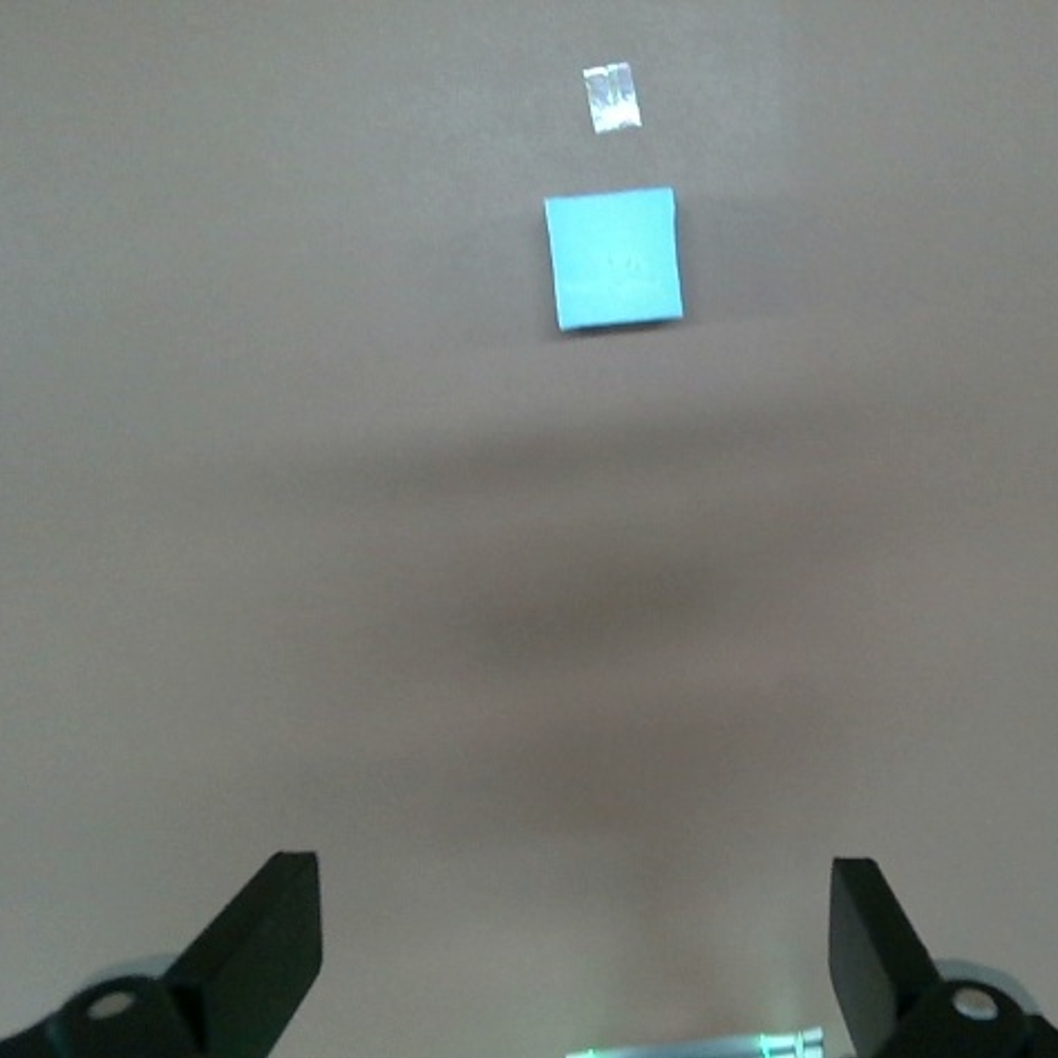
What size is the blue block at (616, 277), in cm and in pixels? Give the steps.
True size ~ 6.7 cm
Endpoints: (609, 192), (620, 324)
Apparent size = sqrt((620 - 609)**2 + (324 - 192)**2) = 132 px
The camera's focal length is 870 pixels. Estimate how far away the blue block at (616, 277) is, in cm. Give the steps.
Depth = focal length * true size / apparent size = 870 * 6.7 / 132 = 44.2 cm
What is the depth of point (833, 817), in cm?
58.3
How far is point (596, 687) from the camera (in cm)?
54.7
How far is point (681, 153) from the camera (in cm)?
45.5
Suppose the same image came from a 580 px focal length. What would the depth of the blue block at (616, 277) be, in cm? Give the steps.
Depth = focal length * true size / apparent size = 580 * 6.7 / 132 = 29.4 cm
